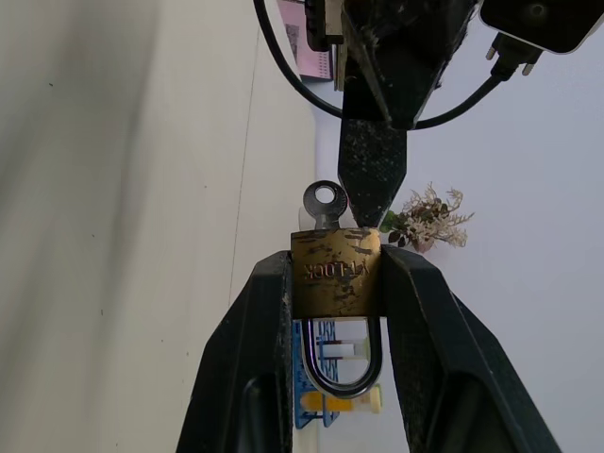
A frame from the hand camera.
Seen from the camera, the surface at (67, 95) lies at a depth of 7.6 inches.
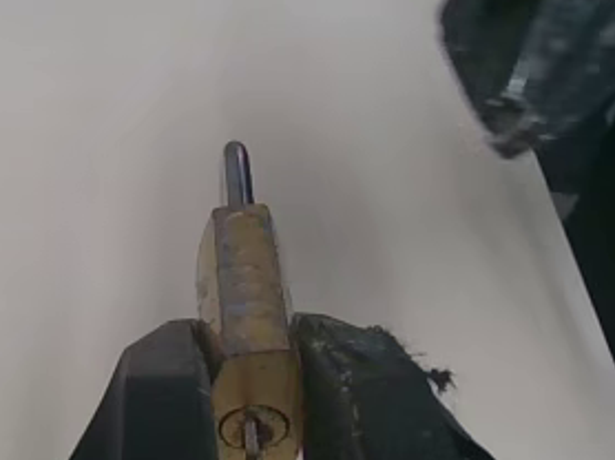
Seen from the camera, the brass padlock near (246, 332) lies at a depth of 3.8 inches.
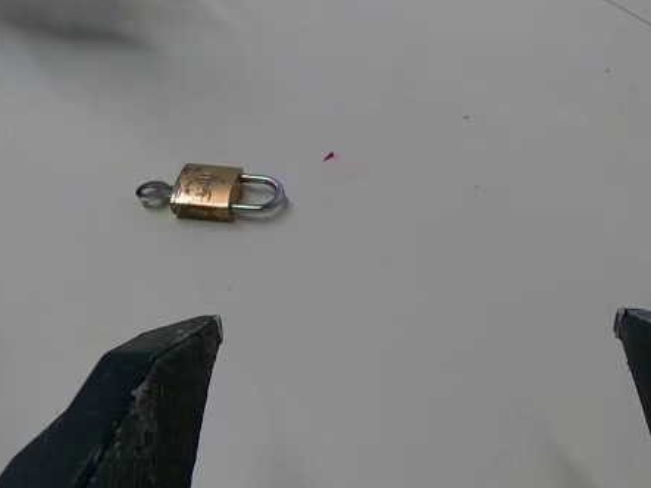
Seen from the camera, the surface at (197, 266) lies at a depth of 8.2 inches.
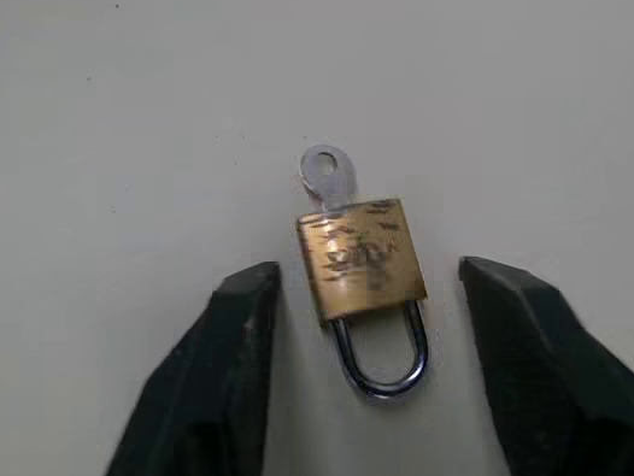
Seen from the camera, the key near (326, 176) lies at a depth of 4.6 inches.
